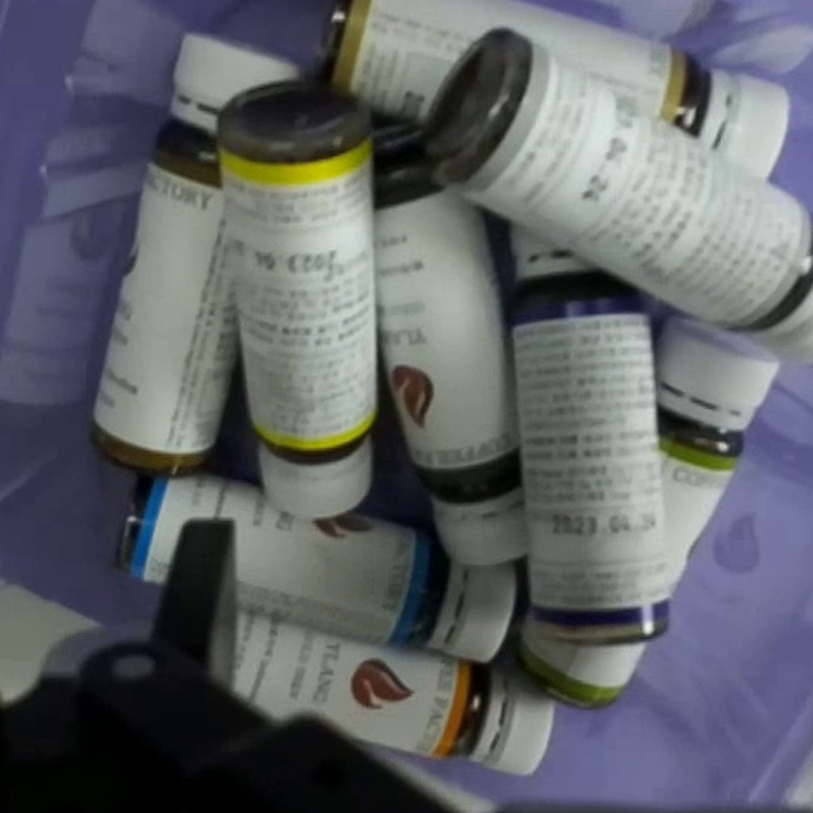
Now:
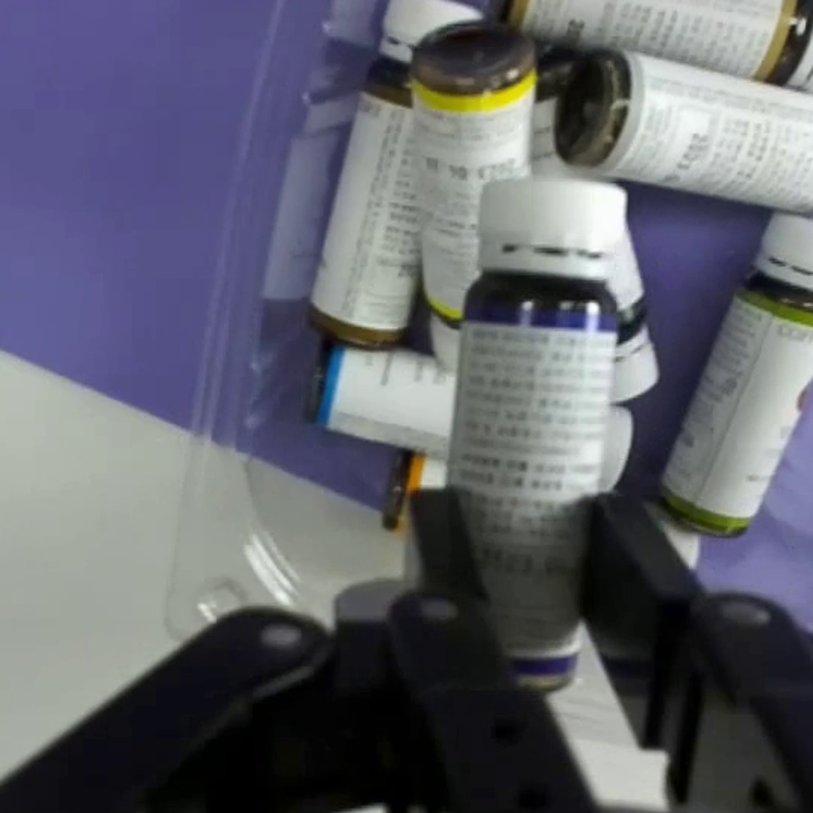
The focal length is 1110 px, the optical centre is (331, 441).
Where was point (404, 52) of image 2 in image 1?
[200, 114]
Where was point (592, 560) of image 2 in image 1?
moved
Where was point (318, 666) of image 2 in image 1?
on the gripper
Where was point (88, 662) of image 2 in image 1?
out of view
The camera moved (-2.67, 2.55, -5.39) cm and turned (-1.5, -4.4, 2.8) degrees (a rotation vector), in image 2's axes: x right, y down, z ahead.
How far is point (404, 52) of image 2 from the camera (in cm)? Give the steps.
Same point in image 1: (200, 114)
Lens distortion: small
Corrected for the turn = (200, 114) rotated by (1.5, 4.4, -2.8) degrees = (269, 89)
Parallax in x = 269 - 404 = -135 px
Pixels from centre = 269 - 331 = -62 px
Depth = (focal length * move right - pixels from centre * move ahead) / parallax = (1110 * (-2.67) - (-62) * (-5.39)) / (-135) = (-2963.7 - 334.18) / (-135) = -3297.88 / (-135) = 24.4 cm
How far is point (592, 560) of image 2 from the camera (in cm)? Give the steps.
Same point in image 1: it moved, so can't triangulate
Estimated depth ≈ 16.5 cm
